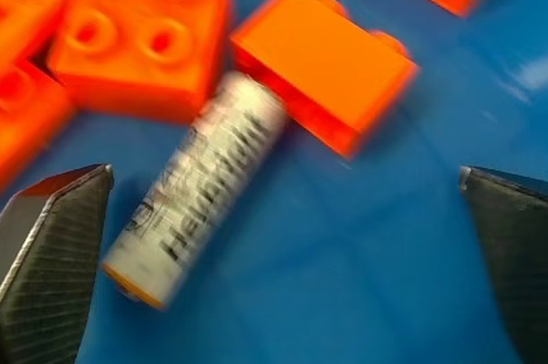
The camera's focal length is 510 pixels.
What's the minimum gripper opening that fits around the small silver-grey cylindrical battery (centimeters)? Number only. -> 1.5
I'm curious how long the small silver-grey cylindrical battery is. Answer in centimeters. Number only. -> 4.7
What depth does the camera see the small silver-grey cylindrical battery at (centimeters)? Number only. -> 9.8
